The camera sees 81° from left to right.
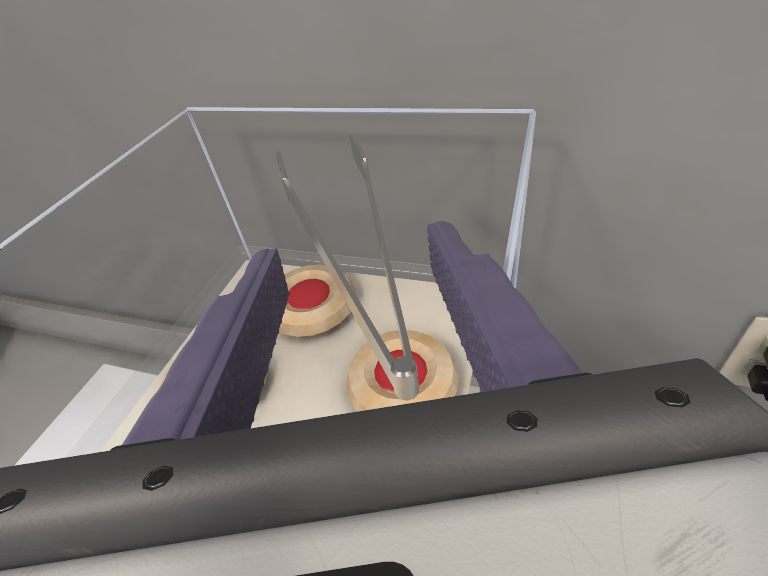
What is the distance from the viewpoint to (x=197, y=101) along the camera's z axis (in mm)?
497

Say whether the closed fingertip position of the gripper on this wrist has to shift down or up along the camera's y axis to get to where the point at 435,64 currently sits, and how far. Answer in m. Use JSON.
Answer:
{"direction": "up", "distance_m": 0.184}

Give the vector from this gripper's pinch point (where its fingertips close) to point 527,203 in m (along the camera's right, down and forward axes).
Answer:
(0.161, -0.074, 0.258)

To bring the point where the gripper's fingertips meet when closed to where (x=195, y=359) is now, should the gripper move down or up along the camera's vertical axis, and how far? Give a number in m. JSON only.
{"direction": "down", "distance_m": 0.032}

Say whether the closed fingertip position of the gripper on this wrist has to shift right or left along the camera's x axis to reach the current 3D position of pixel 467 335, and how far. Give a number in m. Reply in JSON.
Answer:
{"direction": "right", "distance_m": 0.038}

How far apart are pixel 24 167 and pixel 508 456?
2.759 feet

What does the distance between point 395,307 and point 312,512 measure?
0.432 feet

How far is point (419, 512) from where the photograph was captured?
2.33 inches

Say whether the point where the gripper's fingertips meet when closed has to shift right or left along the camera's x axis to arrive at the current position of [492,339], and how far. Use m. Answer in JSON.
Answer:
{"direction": "right", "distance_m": 0.040}

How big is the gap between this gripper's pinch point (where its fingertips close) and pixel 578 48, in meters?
0.286

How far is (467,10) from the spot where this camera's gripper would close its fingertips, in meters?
0.272

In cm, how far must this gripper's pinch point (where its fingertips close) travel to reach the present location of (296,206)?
8.0

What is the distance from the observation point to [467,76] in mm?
396

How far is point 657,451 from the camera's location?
63 millimetres

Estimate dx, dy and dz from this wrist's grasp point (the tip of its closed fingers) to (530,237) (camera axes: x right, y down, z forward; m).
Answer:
(0.173, -0.042, 0.286)

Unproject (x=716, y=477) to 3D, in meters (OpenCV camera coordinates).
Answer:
(0.042, 0.024, 0.057)

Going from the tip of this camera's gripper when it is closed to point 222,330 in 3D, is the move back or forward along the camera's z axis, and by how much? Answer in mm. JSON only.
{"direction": "back", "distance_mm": 71}

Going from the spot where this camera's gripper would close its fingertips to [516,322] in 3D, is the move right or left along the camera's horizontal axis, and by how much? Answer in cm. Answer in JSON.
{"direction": "right", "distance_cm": 4.7}

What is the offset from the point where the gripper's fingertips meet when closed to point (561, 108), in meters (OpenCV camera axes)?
(0.167, -0.143, 0.185)

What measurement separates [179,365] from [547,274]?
1.543ft
